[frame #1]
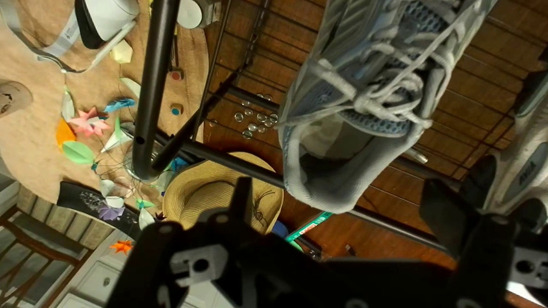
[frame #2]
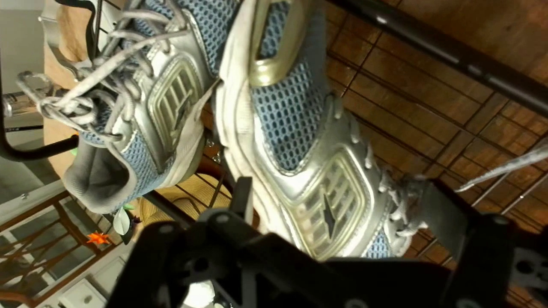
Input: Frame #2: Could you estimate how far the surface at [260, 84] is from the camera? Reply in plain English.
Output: Along the camera's viewing axis, the surface at [260, 84] is 158 millimetres out.
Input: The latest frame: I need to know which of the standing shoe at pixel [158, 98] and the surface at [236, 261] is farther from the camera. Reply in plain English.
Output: When the standing shoe at pixel [158, 98] and the surface at [236, 261] are compared by camera distance, the farther is the standing shoe at pixel [158, 98].
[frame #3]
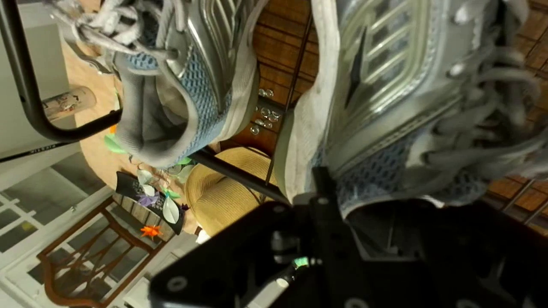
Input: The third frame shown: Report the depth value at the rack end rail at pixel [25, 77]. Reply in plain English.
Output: Seen from the camera, the rack end rail at pixel [25, 77] lies at a depth of 259 millimetres.
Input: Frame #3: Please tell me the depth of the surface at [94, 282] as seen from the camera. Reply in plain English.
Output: The range from the camera to the surface at [94, 282] is 1639 millimetres.
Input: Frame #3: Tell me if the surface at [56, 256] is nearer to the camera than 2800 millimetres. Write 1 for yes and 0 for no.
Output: 1
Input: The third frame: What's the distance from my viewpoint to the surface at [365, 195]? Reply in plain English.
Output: The depth of the surface at [365, 195] is 129 millimetres.
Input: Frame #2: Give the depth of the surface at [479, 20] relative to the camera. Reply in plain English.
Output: The picture puts the surface at [479, 20] at a depth of 391 millimetres.
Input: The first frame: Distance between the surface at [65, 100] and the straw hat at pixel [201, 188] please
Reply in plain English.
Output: The real-world distance between the surface at [65, 100] and the straw hat at pixel [201, 188] is approximately 363 millimetres.
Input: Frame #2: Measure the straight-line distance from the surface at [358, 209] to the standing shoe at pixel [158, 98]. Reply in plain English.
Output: Going straight from the surface at [358, 209] to the standing shoe at pixel [158, 98] covers 150 millimetres.
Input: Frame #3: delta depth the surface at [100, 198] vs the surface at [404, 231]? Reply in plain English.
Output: The distance from the camera to the surface at [100, 198] minus the distance to the surface at [404, 231] comes out to 1832 millimetres.
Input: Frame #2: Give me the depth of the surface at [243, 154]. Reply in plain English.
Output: The camera depth at the surface at [243, 154] is 178 millimetres.
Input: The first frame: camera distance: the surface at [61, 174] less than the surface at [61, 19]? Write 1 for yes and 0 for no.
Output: 0
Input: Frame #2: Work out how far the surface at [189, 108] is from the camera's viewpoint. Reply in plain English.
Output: The surface at [189, 108] has a depth from the camera of 240 millimetres.
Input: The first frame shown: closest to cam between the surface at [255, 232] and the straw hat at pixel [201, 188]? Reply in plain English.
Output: Of the straw hat at pixel [201, 188] and the surface at [255, 232], the one nearer the lens is the surface at [255, 232].
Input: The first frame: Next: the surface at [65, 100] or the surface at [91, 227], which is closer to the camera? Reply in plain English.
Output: Looking at the surface at [65, 100] and the surface at [91, 227], the camera sits closer to the surface at [65, 100].
